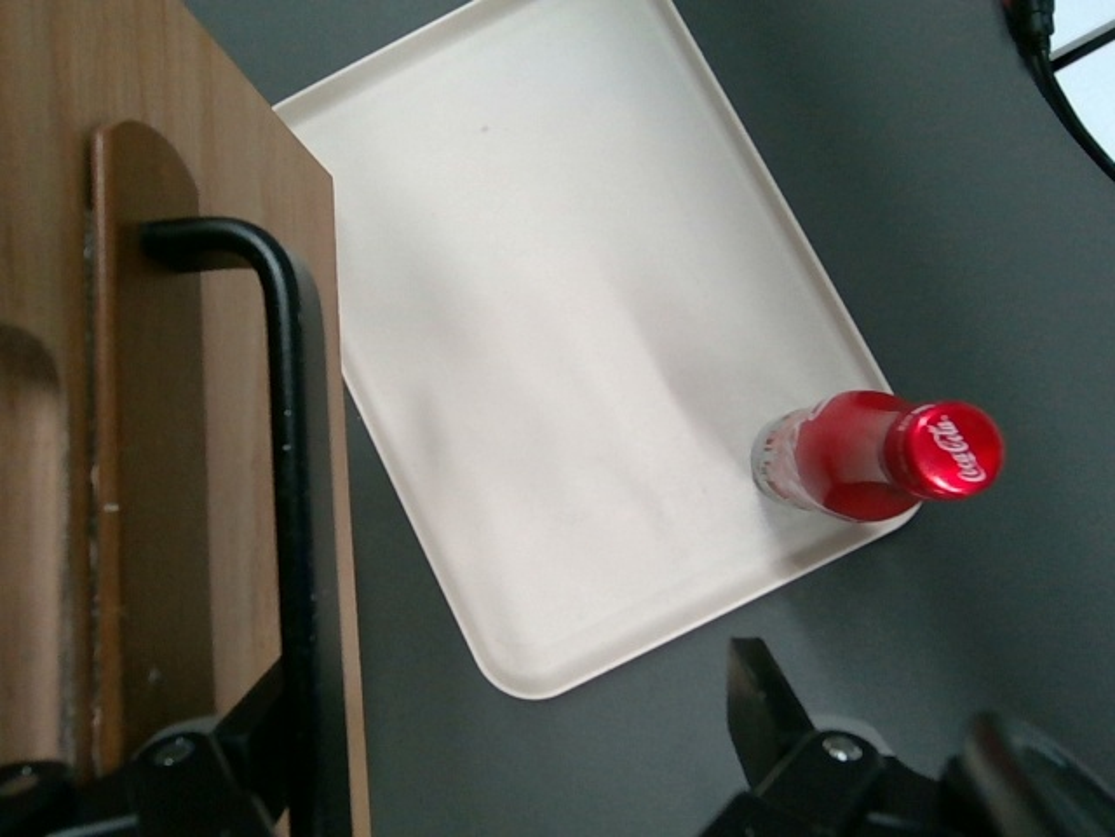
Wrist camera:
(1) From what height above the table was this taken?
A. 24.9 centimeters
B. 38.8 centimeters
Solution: B. 38.8 centimeters
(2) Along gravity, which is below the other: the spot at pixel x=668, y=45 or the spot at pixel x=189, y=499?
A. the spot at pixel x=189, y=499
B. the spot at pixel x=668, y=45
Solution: B. the spot at pixel x=668, y=45
